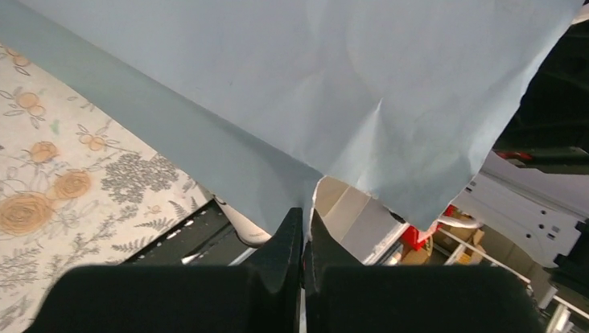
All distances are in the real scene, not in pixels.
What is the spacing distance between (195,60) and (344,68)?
6.7cm

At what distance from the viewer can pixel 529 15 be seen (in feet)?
0.402

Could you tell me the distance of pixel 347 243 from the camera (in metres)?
0.791

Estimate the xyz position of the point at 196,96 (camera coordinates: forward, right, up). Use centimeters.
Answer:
(15.9, -4.4, 3.2)

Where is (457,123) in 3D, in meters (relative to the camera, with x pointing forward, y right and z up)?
(0.130, 0.063, 0.017)

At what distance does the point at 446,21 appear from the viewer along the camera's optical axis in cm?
12.6

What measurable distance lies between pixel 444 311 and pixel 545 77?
6.42 inches

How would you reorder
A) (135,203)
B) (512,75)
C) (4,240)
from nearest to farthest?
(512,75)
(4,240)
(135,203)

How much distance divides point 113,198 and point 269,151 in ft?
0.855

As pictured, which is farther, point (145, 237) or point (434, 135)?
point (145, 237)

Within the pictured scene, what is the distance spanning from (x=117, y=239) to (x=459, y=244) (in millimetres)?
4413

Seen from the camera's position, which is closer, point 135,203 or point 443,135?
point 443,135

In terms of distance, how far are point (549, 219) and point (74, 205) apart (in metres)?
0.526

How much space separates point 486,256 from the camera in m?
3.979

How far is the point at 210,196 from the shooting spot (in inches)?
17.15

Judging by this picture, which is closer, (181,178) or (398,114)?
(398,114)

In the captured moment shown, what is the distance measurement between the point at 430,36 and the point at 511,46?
0.030 m

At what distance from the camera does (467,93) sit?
128 millimetres

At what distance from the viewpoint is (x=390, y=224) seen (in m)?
0.937

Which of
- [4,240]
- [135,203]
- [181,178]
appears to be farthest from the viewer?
[181,178]

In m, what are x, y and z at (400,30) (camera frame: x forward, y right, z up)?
(0.128, 0.040, 0.051)

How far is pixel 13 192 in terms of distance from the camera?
0.937 ft

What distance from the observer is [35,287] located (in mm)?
333
